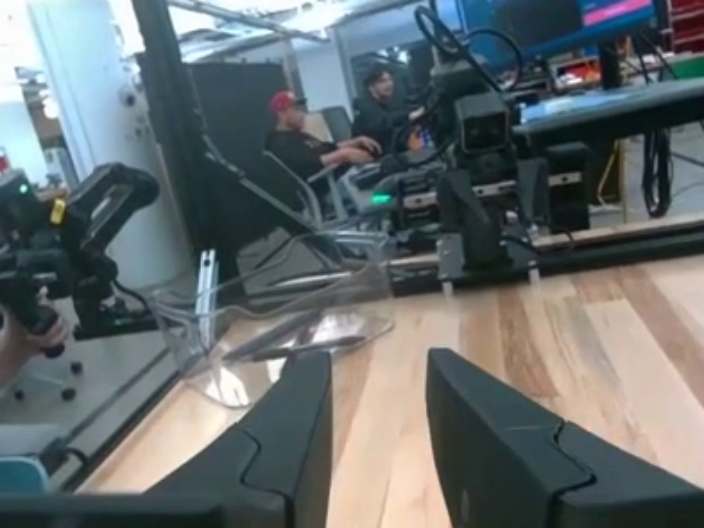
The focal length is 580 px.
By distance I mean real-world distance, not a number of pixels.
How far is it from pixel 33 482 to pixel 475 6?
1445 millimetres

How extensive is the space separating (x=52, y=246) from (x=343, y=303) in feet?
1.60

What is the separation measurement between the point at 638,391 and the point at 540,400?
2.90 inches

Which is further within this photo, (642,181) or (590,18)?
(642,181)

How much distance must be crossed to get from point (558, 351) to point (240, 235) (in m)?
0.48

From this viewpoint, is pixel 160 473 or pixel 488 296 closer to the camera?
pixel 160 473

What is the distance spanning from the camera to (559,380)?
50.1cm

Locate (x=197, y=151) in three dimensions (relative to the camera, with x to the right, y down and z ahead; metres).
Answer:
(-0.209, -0.153, 0.780)

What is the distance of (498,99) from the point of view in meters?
0.56

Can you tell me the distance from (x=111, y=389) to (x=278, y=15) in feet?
12.12

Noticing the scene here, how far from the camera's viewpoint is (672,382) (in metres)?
0.46

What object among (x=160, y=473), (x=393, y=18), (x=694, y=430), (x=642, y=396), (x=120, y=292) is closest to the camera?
(x=694, y=430)

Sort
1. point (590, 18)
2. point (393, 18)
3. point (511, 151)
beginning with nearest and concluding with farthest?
point (511, 151) < point (590, 18) < point (393, 18)

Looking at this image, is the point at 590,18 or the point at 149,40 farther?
the point at 590,18

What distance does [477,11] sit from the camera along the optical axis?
56.92 inches

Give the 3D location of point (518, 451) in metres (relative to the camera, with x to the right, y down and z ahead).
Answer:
(0.019, 0.022, 0.068)

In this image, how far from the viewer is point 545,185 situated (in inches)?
22.30

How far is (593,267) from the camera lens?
74.0 cm

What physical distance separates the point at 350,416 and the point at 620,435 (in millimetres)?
216

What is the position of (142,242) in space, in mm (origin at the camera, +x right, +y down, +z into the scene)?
(-1713, -175, 4671)

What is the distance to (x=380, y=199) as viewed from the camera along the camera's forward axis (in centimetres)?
112.4

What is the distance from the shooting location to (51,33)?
419.6 cm

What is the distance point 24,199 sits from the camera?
0.79 m
